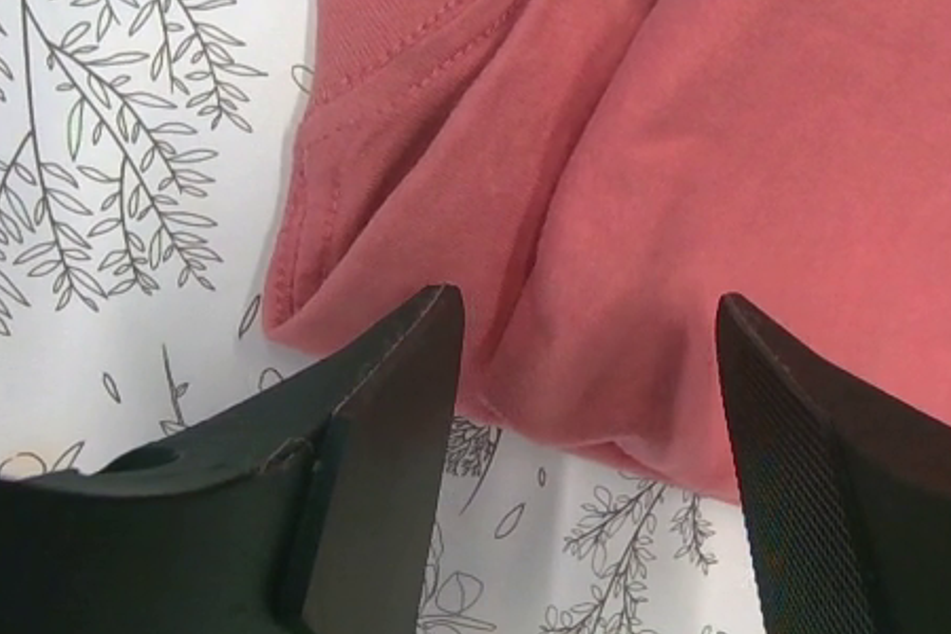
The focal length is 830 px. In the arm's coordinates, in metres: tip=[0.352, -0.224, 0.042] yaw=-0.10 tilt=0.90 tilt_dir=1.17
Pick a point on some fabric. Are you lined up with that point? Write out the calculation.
Fabric: at (867, 20)
Where the gripper would land if lowered vertically: (582, 308)
Offset right in the picture ≈ 0.056 m
Offset up in the picture ≈ 0.054 m
Picture right, in the arm's axes = (cos(yaw), sin(yaw)) = (cos(-0.10), sin(-0.10)) = (0.995, -0.100)
Picture up, in the arm's axes = (-sin(yaw), cos(yaw)) = (0.100, 0.995)
Move = offset right * picture right + offset up * picture up = 0.056 * (0.995, -0.100) + 0.054 * (0.100, 0.995) = (0.061, 0.048) m
Target = tip + move = (0.352, -0.224) + (0.061, 0.048) = (0.413, -0.176) m
Length of the move = sqrt(0.061^2 + 0.048^2) = 0.078 m
Lined up (within 0.02 m)? 0.078 >= 0.02, so no
